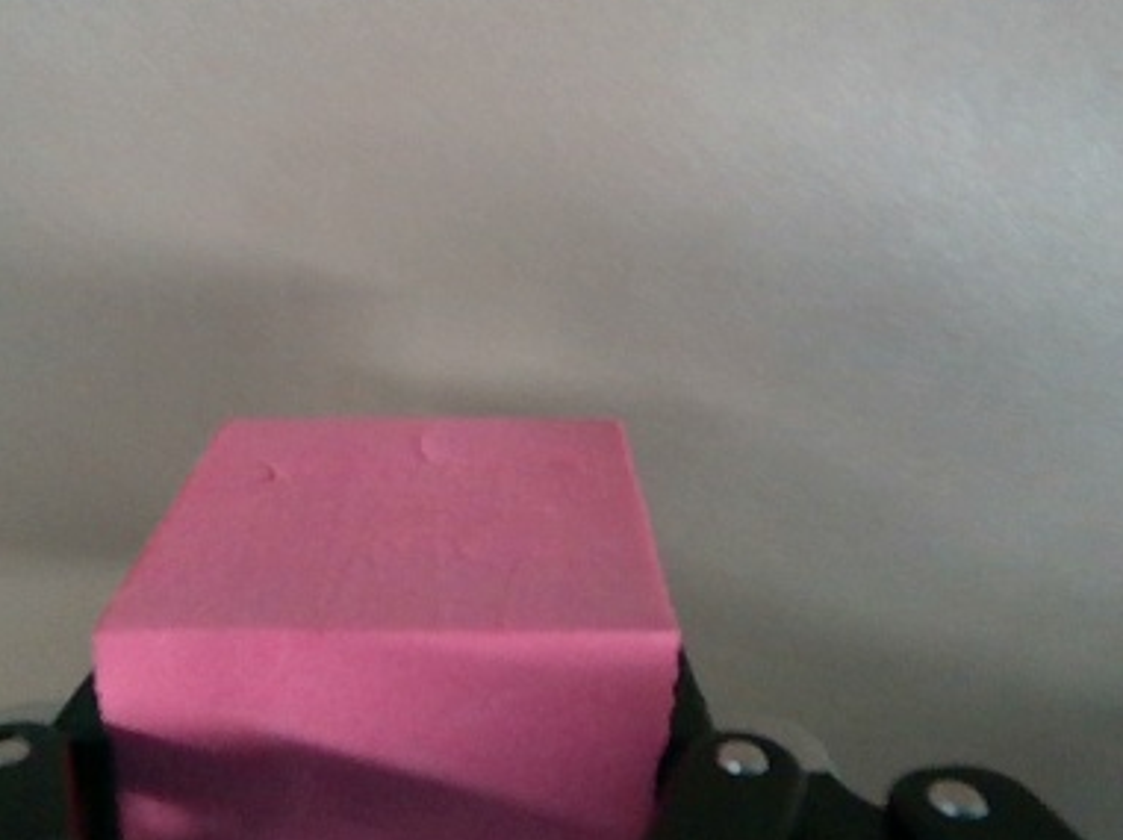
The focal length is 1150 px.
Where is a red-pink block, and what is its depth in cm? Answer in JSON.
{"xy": [387, 644], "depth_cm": 11.3}
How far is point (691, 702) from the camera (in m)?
0.127
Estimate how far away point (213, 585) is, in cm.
12.2
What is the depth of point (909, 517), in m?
0.255
